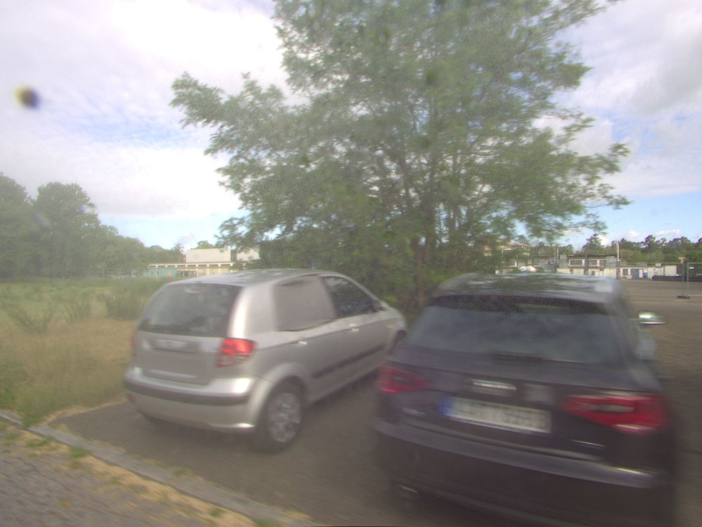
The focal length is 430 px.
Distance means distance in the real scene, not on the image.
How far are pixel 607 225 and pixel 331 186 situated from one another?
974 centimetres

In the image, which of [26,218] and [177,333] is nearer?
[177,333]

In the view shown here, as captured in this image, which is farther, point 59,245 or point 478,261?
point 59,245

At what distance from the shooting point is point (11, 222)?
55400mm

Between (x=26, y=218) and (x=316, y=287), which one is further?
(x=26, y=218)

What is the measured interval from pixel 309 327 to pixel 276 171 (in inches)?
150

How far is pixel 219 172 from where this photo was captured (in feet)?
21.6

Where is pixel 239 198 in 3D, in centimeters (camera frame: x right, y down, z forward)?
(-287, -160, 1115)

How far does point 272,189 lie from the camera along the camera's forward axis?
8159mm

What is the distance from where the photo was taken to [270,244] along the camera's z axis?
28.5ft

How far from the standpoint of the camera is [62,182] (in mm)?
49961

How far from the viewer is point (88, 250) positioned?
4922 centimetres

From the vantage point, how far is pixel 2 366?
602cm

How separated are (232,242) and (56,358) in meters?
4.01

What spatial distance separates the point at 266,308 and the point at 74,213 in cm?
6037

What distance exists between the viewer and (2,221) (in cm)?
5618

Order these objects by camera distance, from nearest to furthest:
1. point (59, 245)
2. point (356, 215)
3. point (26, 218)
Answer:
point (356, 215) < point (59, 245) < point (26, 218)

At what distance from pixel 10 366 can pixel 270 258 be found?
4.27 meters

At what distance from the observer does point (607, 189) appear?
41.9ft

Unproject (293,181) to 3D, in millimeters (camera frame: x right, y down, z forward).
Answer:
(-996, -1358, 7473)

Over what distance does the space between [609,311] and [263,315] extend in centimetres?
249

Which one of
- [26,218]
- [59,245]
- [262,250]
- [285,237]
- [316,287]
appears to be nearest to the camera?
[316,287]

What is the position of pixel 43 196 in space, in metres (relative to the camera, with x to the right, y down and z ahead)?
(-34.80, -7.31, 49.11)
